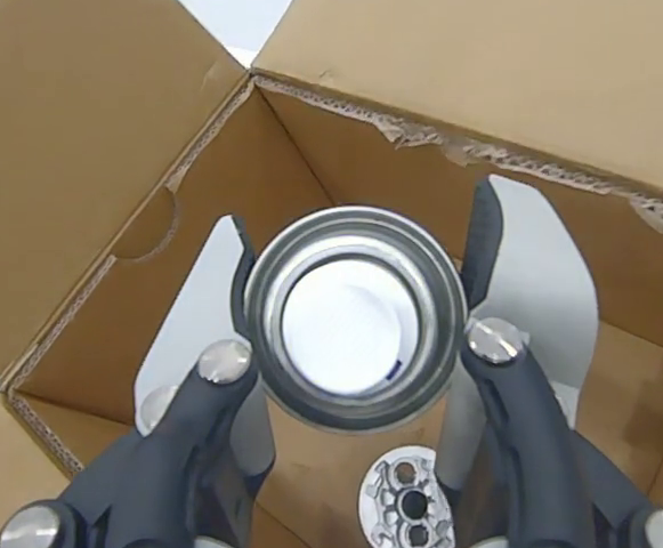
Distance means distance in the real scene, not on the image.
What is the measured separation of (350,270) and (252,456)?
0.034 metres

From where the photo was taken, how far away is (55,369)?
338 mm

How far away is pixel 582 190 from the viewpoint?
0.776 feet

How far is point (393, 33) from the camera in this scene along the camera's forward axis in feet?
0.961

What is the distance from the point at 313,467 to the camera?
382 mm

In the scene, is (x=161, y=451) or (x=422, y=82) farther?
(x=422, y=82)

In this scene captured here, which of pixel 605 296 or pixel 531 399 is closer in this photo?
pixel 531 399

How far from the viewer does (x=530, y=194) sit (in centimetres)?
10.9

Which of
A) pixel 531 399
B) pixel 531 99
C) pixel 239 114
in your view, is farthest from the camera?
pixel 239 114

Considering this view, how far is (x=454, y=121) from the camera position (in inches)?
10.28

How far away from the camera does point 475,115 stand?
25.6 centimetres

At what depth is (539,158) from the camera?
243mm

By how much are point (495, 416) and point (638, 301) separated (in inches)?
10.22

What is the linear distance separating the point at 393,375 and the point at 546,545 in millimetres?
40

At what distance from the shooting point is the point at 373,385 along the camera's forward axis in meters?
0.099

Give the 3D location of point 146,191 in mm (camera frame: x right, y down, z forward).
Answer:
(-110, -47, 336)

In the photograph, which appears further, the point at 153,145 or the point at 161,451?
the point at 153,145

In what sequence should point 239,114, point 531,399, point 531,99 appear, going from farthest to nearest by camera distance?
point 239,114, point 531,99, point 531,399

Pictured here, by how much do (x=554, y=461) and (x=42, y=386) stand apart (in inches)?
12.88

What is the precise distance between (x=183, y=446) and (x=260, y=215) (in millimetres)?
344

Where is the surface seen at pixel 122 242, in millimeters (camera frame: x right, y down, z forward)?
(-123, -17, 339)

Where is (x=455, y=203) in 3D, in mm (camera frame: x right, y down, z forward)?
(76, -40, 337)

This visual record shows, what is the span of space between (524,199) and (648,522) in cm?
6.0
